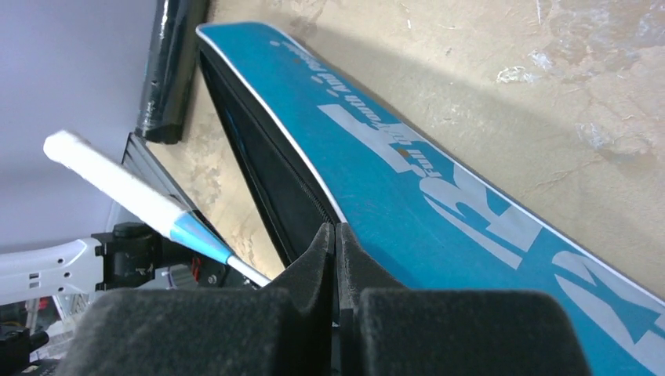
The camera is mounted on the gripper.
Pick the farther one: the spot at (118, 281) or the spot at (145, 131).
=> spot at (145, 131)
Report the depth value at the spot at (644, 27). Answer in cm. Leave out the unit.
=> 23.5
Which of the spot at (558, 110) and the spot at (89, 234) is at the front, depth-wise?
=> spot at (558, 110)
